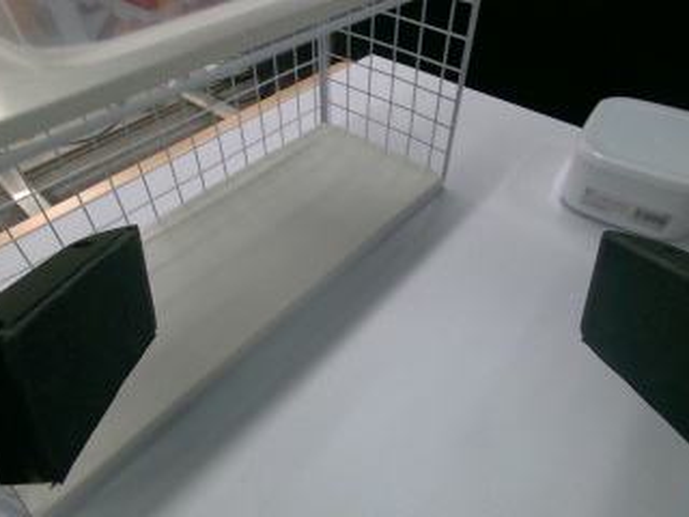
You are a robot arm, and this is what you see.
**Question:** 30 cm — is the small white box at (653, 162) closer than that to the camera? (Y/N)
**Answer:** N

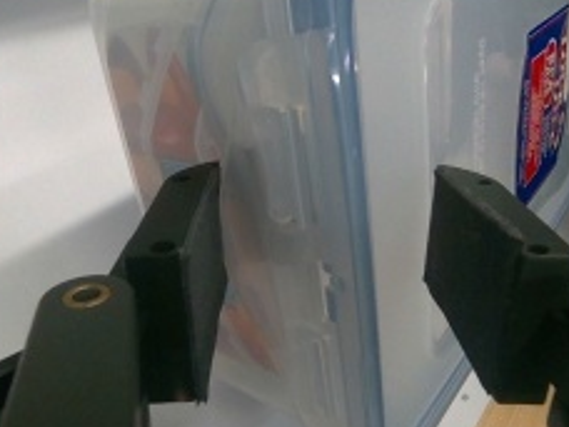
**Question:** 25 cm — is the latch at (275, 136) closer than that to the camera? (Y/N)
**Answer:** Y

